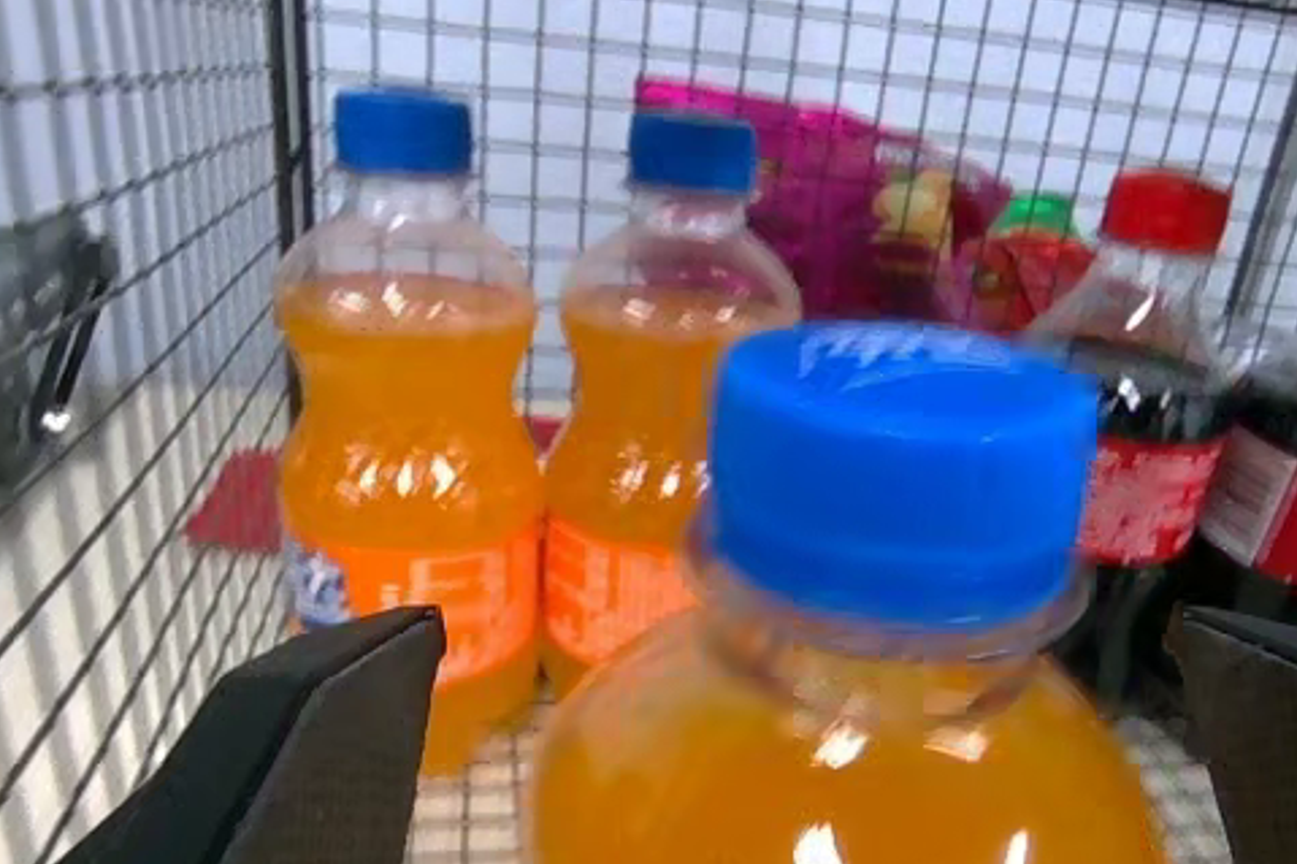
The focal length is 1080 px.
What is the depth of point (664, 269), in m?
0.250
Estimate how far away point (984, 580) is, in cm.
7.3
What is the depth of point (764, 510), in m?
0.075
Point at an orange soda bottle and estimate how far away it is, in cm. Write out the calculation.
Pixel: (656, 301)
Endpoints: (544, 660), (748, 126)
Apparent size = √((748 - 544)² + (660 - 126)²) = 572 px
Real size ≈ 14.2 cm
Depth = focal length · real size / apparent size = 1080 · 14.2 / 572 = 26.8 cm
